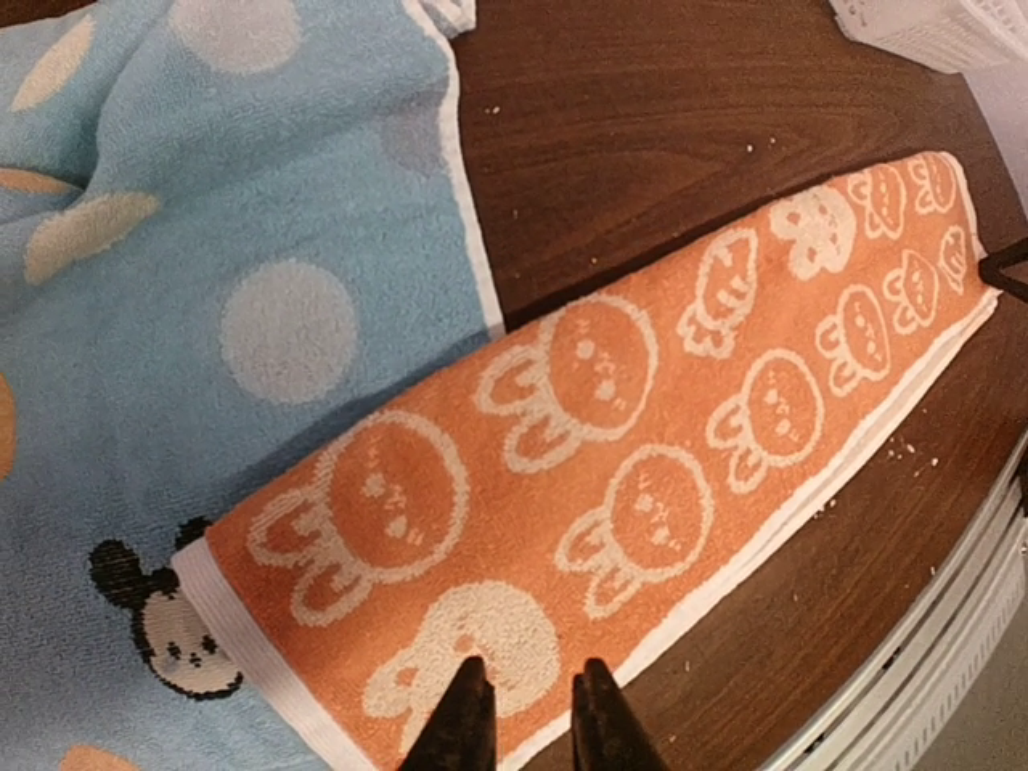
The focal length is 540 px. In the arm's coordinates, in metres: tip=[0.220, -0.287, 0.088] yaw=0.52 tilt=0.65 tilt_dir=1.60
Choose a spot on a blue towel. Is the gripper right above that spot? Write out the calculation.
Blue towel: pixel (241, 241)
Going straight down, the gripper lands at: (459, 604)
Error right in the picture ~ -0.074 m
Error up in the picture ~ 0.110 m
Picture right, in the arm's axes = (cos(yaw), sin(yaw)) = (cos(0.52), sin(0.52)) = (0.868, 0.497)
Picture up, in the arm's axes = (-sin(yaw), cos(yaw)) = (-0.497, 0.868)
Move = error right * picture right + error up * picture up = -0.074 * (0.868, 0.497) + 0.110 * (-0.497, 0.868) = (-0.119, 0.059) m
New position = tip + move = (0.220, -0.287) + (-0.119, 0.059) = (0.101, -0.228) m
Length of the move = sqrt((-0.119)**2 + 0.059**2) = 0.133 m
Lined up (within 0.02 m)? 0.133 >= 0.02, so no
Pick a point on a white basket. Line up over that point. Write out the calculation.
White basket: pixel (916, 24)
Going straight down, the gripper lands at: (459, 604)
Error right in the picture ~ 0.280 m
Error up in the picture ~ 0.326 m
Picture right, in the arm's axes = (cos(yaw), sin(yaw)) = (cos(0.52), sin(0.52)) = (0.868, 0.497)
Picture up, in the arm's axes = (-sin(yaw), cos(yaw)) = (-0.497, 0.868)
Move = error right * picture right + error up * picture up = 0.280 * (0.868, 0.497) + 0.326 * (-0.497, 0.868) = (0.081, 0.422) m
New position = tip + move = (0.220, -0.287) + (0.081, 0.422) = (0.301, 0.135) m
Length of the move = sqrt(0.081**2 + 0.422**2) = 0.430 m
Already lined up (within 0.02 m)? 0.430 >= 0.02, so no
